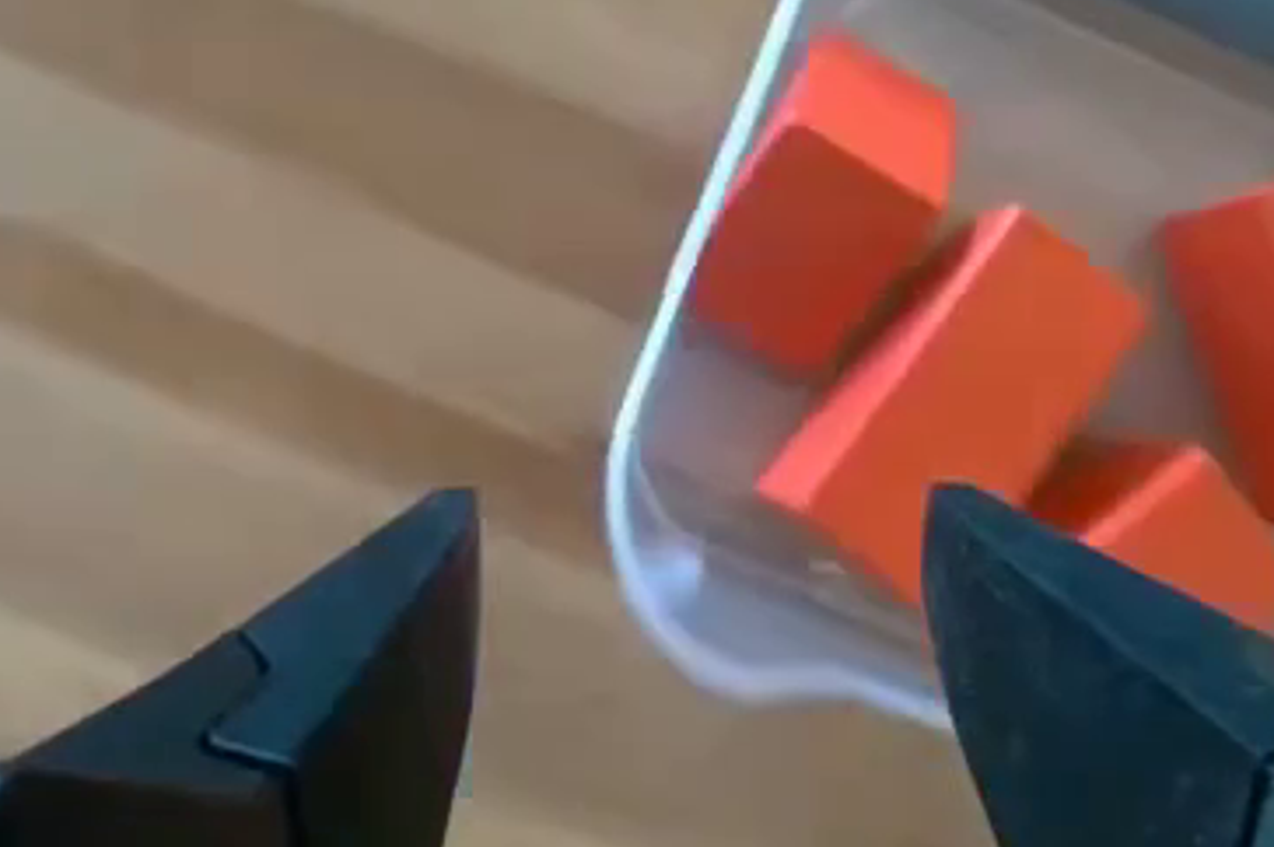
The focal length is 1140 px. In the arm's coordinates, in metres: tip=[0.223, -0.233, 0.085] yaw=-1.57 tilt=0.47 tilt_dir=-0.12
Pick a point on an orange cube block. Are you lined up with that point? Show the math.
Orange cube block: at (971, 390)
Where the gripper would land: (633, 498)
Gap right in the picture ~ 0.051 m
Gap up in the picture ~ 0.018 m
Picture right, in the arm's axes = (cos(yaw), sin(yaw)) = (cos(-1.57), sin(-1.57)) = (0.001, -1.000)
Picture up, in the arm's axes = (-sin(yaw), cos(yaw)) = (1.000, 0.001)
Move = gap right * picture right + gap up * picture up = 0.051 * (0.001, -1.000) + 0.018 * (1.000, 0.001) = (0.018, -0.051) m
Target = tip + move = (0.223, -0.233) + (0.018, -0.051) = (0.241, -0.284) m
Length of the move = sqrt(0.018**2 + (-0.051)**2) = 0.054 m
Lined up (within 0.02 m)? 0.054 >= 0.02, so no
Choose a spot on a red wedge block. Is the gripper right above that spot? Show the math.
Red wedge block: at (1139, 495)
Where the gripper would land: (633, 498)
Gap right in the picture ~ 0.080 m
Gap up in the picture ~ 0.001 m
Picture right, in the arm's axes = (cos(yaw), sin(yaw)) = (cos(-1.57), sin(-1.57)) = (0.001, -1.000)
Picture up, in the arm's axes = (-sin(yaw), cos(yaw)) = (1.000, 0.001)
Move = gap right * picture right + gap up * picture up = 0.080 * (0.001, -1.000) + 0.001 * (1.000, 0.001) = (0.001, -0.080) m
Target = tip + move = (0.223, -0.233) + (0.001, -0.080) = (0.224, -0.313) m
Length of the move = sqrt(0.001**2 + (-0.080)**2) = 0.080 m
Lined up (within 0.02 m)? 0.080 >= 0.02, so no
